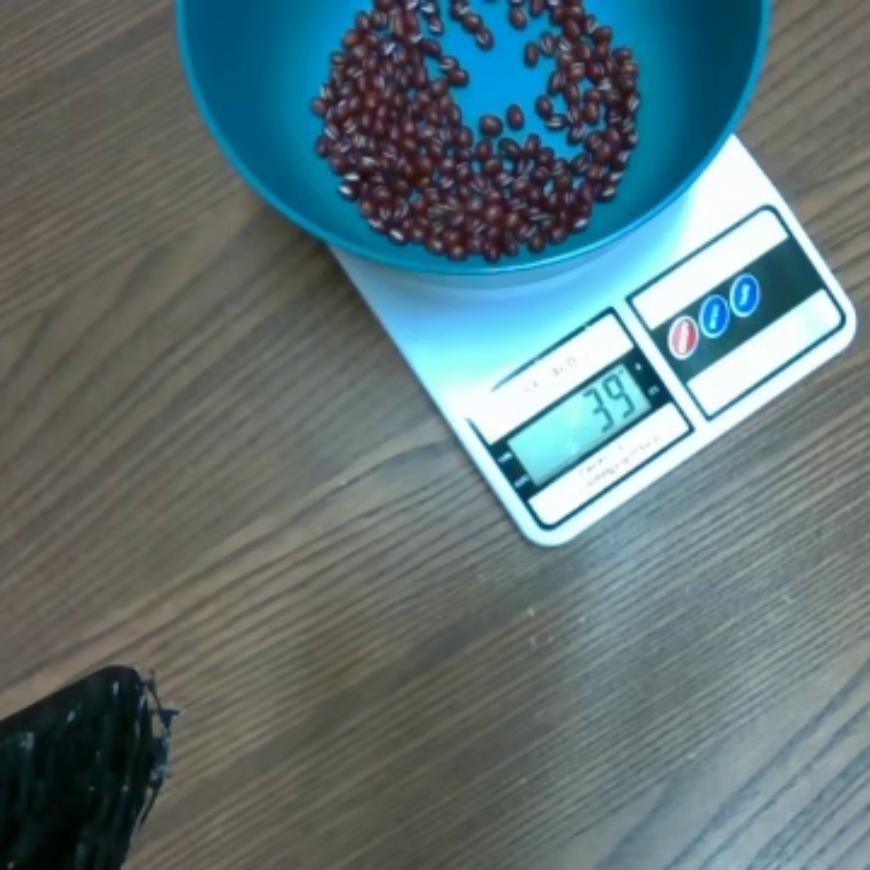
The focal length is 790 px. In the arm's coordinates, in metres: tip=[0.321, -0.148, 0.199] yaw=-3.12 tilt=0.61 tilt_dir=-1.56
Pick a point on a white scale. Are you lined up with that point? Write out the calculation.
White scale: at (595, 361)
Spot straight below the gripper: (529, 609)
Gap right in the image ~ 0.023 m
Gap up in the image ~ 0.091 m
Image right, in the arm's axes = (cos(yaw), sin(yaw)) = (cos(-3.12), sin(-3.12)) = (-1.000, -0.022)
Image up, in the arm's axes = (-sin(yaw), cos(yaw)) = (0.022, -1.000)
Move = gap right * image right + gap up * image up = 0.023 * (-1.000, -0.022) + 0.091 * (0.022, -1.000) = (-0.021, -0.092) m
New position = tip + move = (0.321, -0.148) + (-0.021, -0.092) = (0.300, -0.240) m
Length of the move = sqrt((-0.021)**2 + (-0.092)**2) = 0.094 m
Lined up (within 0.02 m)? 0.094 >= 0.02, so no
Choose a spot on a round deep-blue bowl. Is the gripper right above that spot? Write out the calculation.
Round deep-blue bowl: at (257, 44)
Spot straight below the gripper: (529, 609)
Gap right in the image ~ -0.089 m
Gap up in the image ~ 0.180 m
Image right, in the arm's axes = (cos(yaw), sin(yaw)) = (cos(-3.12), sin(-3.12)) = (-1.000, -0.022)
Image up, in the arm's axes = (-sin(yaw), cos(yaw)) = (0.022, -1.000)
Move = gap right * image right + gap up * image up = -0.089 * (-1.000, -0.022) + 0.180 * (0.022, -1.000) = (0.093, -0.178) m
New position = tip + move = (0.321, -0.148) + (0.093, -0.178) = (0.414, -0.326) m
Length of the move = sqrt(0.093**2 + (-0.178)**2) = 0.201 m
Lined up (within 0.02 m)? 0.201 >= 0.02, so no
